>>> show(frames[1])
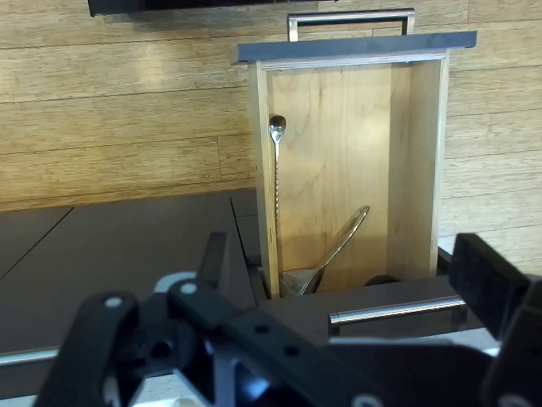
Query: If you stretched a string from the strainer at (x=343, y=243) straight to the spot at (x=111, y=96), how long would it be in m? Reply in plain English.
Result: The Euclidean distance from the strainer at (x=343, y=243) to the spot at (x=111, y=96) measures 0.793m.
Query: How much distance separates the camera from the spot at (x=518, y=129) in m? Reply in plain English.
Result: The range from the camera to the spot at (x=518, y=129) is 1.343m.
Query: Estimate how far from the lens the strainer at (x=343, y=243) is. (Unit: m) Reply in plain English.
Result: In camera coordinates, the strainer at (x=343, y=243) has a depth of 0.702m.
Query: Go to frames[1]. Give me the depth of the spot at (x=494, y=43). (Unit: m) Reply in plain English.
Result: The spot at (x=494, y=43) is at a depth of 1.256m.
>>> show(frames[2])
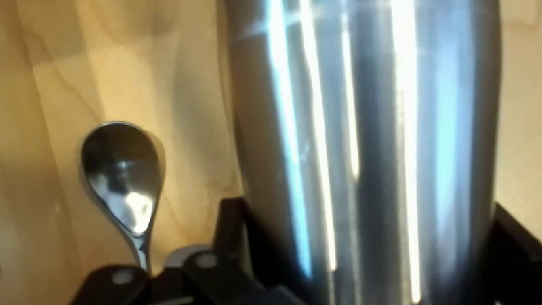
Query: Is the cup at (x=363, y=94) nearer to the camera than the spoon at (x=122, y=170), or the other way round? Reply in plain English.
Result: Of the spoon at (x=122, y=170) and the cup at (x=363, y=94), the lower depth value goes to the cup.
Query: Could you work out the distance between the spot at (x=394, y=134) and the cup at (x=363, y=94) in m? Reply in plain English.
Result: The actual distance between the spot at (x=394, y=134) and the cup at (x=363, y=94) is close to 0.013m.
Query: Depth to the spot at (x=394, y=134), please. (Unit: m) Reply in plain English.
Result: In this image, the depth of the spot at (x=394, y=134) is roughly 0.128m.
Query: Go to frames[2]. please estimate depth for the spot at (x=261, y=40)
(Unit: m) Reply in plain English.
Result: From the look of it, the spot at (x=261, y=40) is 0.134m from the camera.
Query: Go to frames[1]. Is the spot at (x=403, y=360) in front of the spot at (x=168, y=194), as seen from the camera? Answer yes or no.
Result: yes
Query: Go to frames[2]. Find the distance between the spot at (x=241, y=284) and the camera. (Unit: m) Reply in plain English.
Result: In camera coordinates, the spot at (x=241, y=284) has a depth of 0.110m.
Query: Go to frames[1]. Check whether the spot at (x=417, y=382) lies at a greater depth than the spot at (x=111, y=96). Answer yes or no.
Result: no
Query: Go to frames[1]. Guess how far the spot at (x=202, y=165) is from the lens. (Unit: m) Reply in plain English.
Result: The spot at (x=202, y=165) is at a depth of 1.221m.
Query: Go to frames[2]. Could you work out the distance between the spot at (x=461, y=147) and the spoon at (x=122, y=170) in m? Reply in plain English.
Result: Straight-line distance, the spot at (x=461, y=147) to the spoon at (x=122, y=170): 0.112m.
